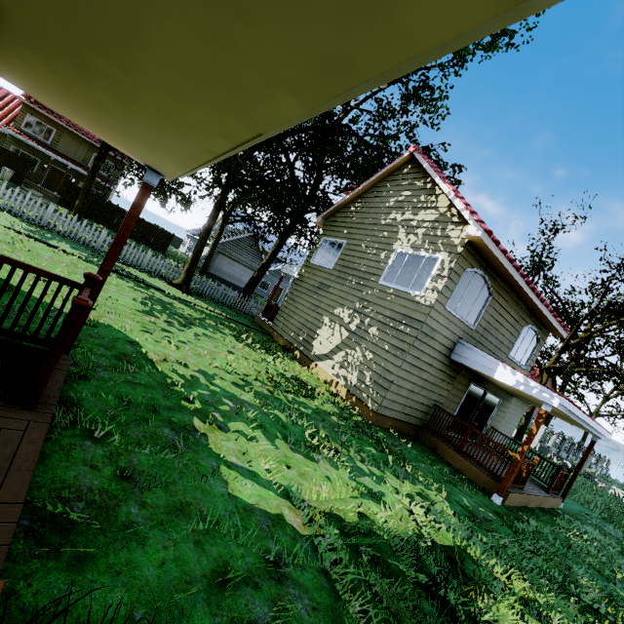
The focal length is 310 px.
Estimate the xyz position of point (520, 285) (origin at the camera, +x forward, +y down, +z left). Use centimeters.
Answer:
(1036, -89, -691)

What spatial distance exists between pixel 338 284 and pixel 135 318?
768 centimetres

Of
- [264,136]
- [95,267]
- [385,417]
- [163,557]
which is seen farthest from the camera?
[95,267]

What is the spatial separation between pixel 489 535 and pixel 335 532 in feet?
13.3

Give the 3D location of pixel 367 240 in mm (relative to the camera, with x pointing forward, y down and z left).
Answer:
(12586, -2891, -2222)

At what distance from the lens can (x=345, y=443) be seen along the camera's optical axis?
263 inches

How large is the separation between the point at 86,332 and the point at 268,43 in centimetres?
616

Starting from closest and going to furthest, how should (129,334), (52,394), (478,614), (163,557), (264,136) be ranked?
(264,136) → (163,557) → (52,394) → (478,614) → (129,334)

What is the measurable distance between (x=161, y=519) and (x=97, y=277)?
2643 mm

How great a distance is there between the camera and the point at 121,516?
8.53 feet

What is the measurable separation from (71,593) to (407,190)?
42.4 feet

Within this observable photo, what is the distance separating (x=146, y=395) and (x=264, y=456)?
6.40 ft

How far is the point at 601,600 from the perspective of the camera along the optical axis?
5371 millimetres

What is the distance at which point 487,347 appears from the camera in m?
11.3

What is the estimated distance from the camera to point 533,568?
5504 millimetres

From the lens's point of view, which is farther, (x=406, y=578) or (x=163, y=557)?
(x=406, y=578)

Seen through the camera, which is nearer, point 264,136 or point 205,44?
point 205,44

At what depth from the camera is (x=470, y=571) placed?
14.5ft

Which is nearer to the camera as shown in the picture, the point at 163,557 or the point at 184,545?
the point at 163,557

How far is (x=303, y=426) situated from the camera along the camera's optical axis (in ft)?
21.1

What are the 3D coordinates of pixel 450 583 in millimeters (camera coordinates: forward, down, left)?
(3943, 3432, -1756)

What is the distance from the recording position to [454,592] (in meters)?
3.77

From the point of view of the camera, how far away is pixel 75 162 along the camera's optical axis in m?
28.4
